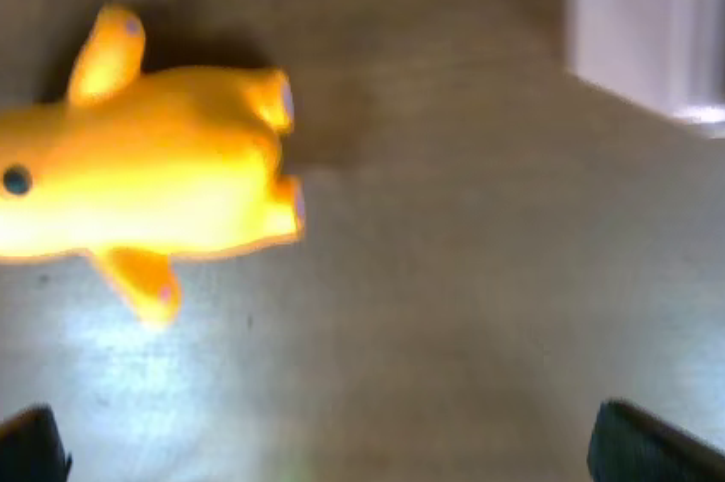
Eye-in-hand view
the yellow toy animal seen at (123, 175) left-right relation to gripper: Left
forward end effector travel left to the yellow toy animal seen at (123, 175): 9.8 centimeters
